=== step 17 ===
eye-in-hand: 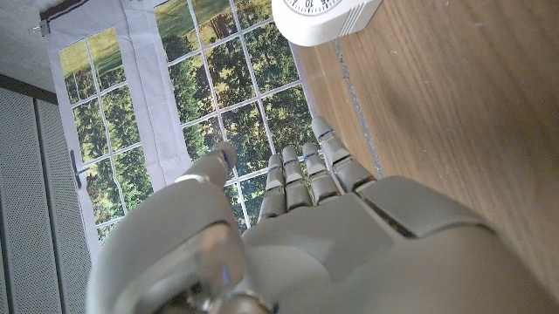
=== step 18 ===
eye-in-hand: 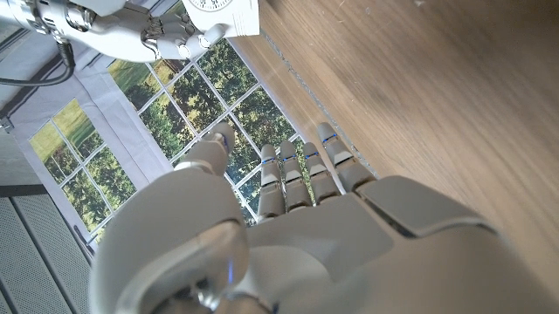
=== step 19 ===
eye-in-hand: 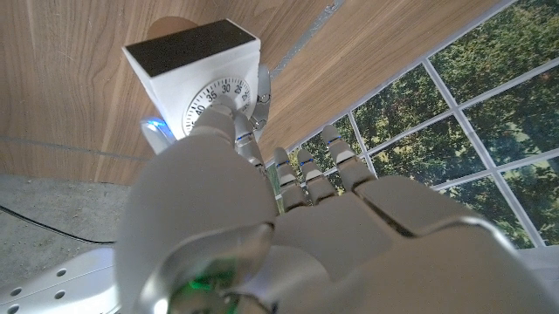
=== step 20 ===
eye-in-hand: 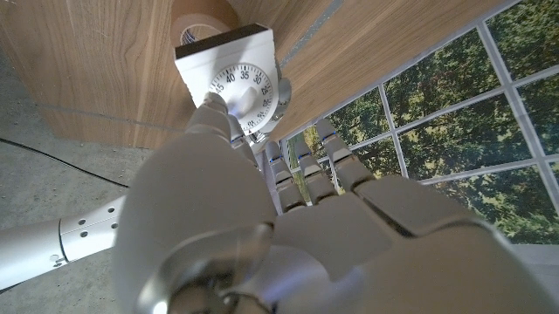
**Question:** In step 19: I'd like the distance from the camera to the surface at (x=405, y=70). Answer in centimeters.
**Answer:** 48.8

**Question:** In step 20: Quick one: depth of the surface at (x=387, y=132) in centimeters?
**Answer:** 52.0

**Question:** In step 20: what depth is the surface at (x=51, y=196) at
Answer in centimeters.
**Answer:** 63.1

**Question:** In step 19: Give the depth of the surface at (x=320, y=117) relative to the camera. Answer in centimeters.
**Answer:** 60.8

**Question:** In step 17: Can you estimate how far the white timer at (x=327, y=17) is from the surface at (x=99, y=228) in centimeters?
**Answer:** 85.4

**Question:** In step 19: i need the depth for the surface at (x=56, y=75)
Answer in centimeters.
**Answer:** 36.5

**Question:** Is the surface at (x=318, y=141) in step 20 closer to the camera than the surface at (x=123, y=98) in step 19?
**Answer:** nope

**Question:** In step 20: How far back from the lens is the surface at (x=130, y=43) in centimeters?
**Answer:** 37.7

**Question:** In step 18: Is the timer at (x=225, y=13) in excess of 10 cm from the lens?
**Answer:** yep

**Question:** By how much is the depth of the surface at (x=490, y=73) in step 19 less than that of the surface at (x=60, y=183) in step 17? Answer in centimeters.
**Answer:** 79.5

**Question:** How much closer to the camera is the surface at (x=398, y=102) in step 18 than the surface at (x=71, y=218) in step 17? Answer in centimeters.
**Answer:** 99.6

